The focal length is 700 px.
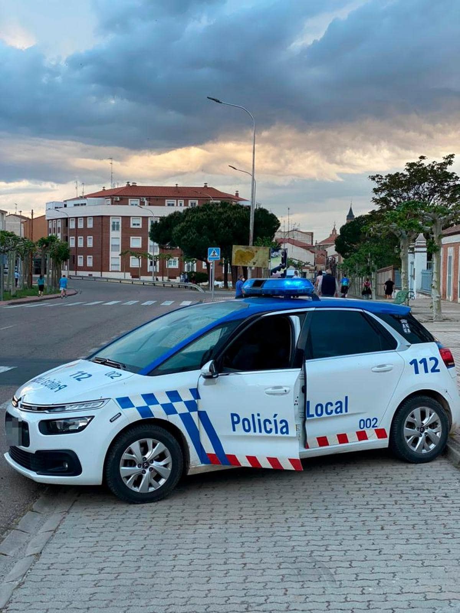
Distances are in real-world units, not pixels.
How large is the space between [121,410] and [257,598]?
196 centimetres

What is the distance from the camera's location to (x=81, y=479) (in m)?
5.23

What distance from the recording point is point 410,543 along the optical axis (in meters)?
4.48

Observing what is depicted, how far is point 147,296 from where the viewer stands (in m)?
47.7

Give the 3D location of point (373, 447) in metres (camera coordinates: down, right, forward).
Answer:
(1.25, 1.27, 6.20)

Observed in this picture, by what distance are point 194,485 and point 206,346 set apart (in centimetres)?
118

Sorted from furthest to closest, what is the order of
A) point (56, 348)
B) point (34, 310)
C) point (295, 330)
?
1. point (34, 310)
2. point (56, 348)
3. point (295, 330)

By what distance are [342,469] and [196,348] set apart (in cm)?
181

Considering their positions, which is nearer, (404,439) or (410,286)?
(404,439)

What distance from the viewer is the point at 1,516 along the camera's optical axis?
5156mm

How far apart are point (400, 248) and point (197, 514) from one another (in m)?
35.9

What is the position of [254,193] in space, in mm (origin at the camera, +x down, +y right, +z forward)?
(-7911, 1706, 49188)

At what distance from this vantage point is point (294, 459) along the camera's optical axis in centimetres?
543

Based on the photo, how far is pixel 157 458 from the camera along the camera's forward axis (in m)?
5.36

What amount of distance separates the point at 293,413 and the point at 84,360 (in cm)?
209

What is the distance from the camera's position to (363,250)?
49.6m

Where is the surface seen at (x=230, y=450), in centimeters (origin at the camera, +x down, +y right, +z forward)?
(112, 0, 548)

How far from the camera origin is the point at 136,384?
5367 millimetres

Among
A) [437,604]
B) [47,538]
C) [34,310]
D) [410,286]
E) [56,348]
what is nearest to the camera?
[437,604]

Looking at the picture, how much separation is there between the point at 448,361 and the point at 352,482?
1629mm

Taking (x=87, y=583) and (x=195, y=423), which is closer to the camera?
(x=87, y=583)

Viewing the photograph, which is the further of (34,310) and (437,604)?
(34,310)

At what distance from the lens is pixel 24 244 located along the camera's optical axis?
160 feet
